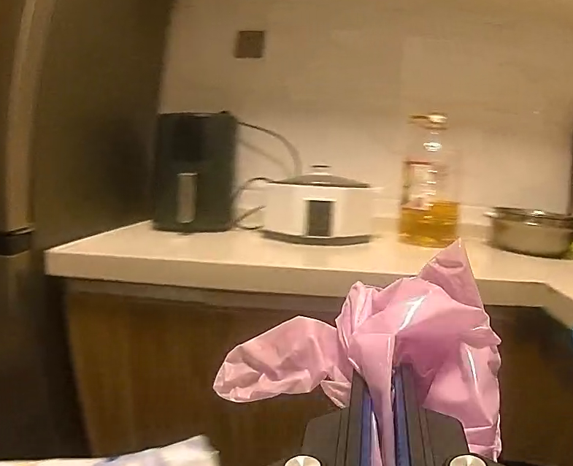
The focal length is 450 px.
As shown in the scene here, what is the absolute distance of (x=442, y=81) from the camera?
4.076ft

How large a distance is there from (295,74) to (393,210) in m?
0.50

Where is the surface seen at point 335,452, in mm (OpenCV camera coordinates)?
(8, 44, 83)

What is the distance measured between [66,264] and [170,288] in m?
0.23

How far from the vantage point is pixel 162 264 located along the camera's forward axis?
2.663 feet

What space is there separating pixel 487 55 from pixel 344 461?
140.8cm

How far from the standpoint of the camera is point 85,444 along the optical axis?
919 millimetres

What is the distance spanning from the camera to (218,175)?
1147 millimetres

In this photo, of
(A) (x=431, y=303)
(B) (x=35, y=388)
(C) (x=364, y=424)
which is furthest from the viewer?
(B) (x=35, y=388)

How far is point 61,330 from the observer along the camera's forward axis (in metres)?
0.88

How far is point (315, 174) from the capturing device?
1111 millimetres

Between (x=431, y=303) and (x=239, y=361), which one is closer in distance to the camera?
(x=431, y=303)

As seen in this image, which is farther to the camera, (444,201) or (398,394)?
(444,201)

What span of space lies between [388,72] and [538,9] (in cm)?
50.8

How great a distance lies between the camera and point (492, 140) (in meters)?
1.24

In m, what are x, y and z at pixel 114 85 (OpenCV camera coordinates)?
(-0.448, -0.372, 1.046)

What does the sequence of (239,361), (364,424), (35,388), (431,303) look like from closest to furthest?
1. (364,424)
2. (431,303)
3. (239,361)
4. (35,388)

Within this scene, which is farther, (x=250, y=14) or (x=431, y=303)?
(x=250, y=14)

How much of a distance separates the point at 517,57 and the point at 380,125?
494 mm

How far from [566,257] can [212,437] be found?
3.290 feet

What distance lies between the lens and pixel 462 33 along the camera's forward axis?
1.22 metres

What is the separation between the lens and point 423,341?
0.369 feet

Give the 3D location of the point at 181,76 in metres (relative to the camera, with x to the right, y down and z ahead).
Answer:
(-0.344, -0.486, 1.335)
